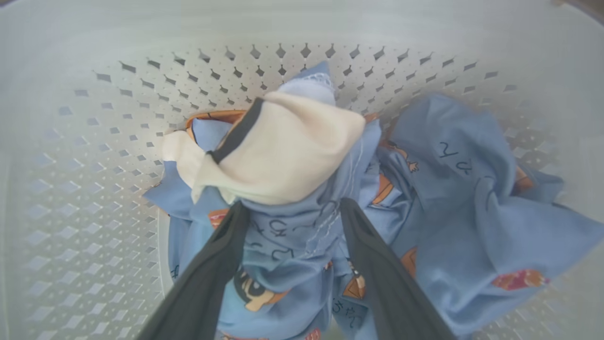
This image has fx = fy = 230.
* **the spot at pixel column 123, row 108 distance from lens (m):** 0.134
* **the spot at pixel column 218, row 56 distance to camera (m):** 0.113
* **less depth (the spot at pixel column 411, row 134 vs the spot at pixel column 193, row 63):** spot at pixel column 193, row 63
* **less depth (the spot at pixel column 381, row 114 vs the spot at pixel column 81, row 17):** spot at pixel column 81, row 17
